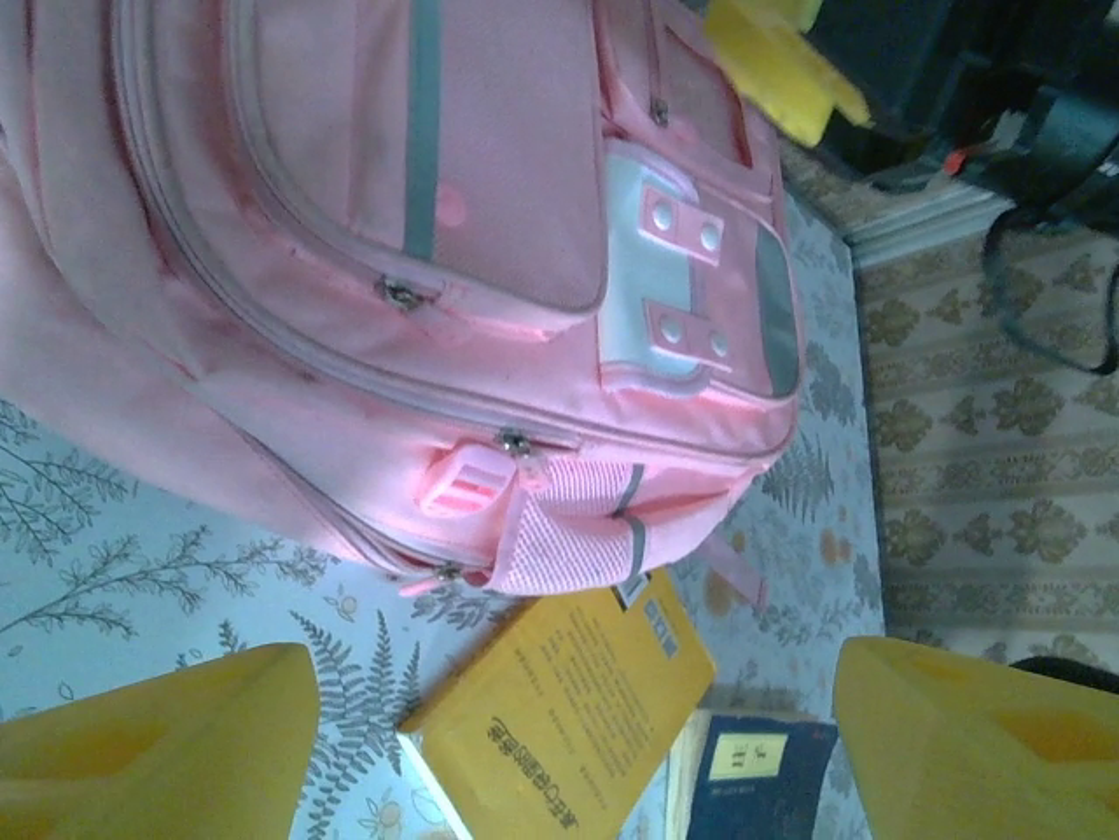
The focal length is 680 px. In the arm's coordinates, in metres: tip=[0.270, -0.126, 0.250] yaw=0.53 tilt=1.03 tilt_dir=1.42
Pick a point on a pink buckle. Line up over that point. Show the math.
Pink buckle: at (674, 223)
Going straight down, the gripper lands at: (117, 639)
Error right in the image ≈ 0.173 m
Error up in the image ≈ 0.189 m
Image right, in the arm's axes = (cos(yaw), sin(yaw)) = (cos(0.53), sin(0.53)) = (0.863, 0.506)
Image up, in the arm's axes = (-sin(yaw), cos(yaw)) = (-0.506, 0.863)
Move = error right × image right + error up × image up = 0.173 × (0.863, 0.506) + 0.189 × (-0.506, 0.863) = (0.054, 0.251) m
Goal = tip + move = (0.270, -0.126) + (0.054, 0.251) = (0.324, 0.125) m
Length of the move = √(0.054² + 0.251²) = 0.257 m
Lined up before moving (within 0.02 m)? 0.257 ≥ 0.02, so no
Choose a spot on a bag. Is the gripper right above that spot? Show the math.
Bag: at (413, 284)
Going straight down, the gripper lands at: (117, 639)
Error right in the image ≈ 0.040 m
Error up in the image ≈ 0.114 m
Image right, in the arm's axes = (cos(yaw), sin(yaw)) = (cos(0.53), sin(0.53)) = (0.863, 0.506)
Image up, in the arm's axes = (-sin(yaw), cos(yaw)) = (-0.506, 0.863)
Move = error right × image right + error up × image up = 0.040 × (0.863, 0.506) + 0.114 × (-0.506, 0.863) = (-0.023, 0.119) m
Goal = tip + move = (0.270, -0.126) + (-0.023, 0.119) = (0.247, -0.007) m
Length of the move = √((-0.023)² + 0.119²) = 0.121 m
Lined up (within 0.02 m)? 0.121 ≥ 0.02, so no
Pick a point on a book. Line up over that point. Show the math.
Book: at (542, 742)
Going straight down, the gripper lands at: (117, 639)
Error right in the image ≈ 0.205 m
Error up in the image ≈ -0.059 m
Image right, in the arm's axes = (cos(yaw), sin(yaw)) = (cos(0.53), sin(0.53)) = (0.863, 0.506)
Image up, in the arm's axes = (-sin(yaw), cos(yaw)) = (-0.506, 0.863)
Move = error right × image right + error up × image up = 0.205 × (0.863, 0.506) + (-0.059) × (-0.506, 0.863) = (0.207, 0.053) m
Goal = tip + move = (0.270, -0.126) + (0.207, 0.053) = (0.477, -0.073) m
Length of the move = √(0.207² + 0.053²) = 0.214 m
Lined up before moving (within 0.02 m)? 0.214 ≥ 0.02, so no
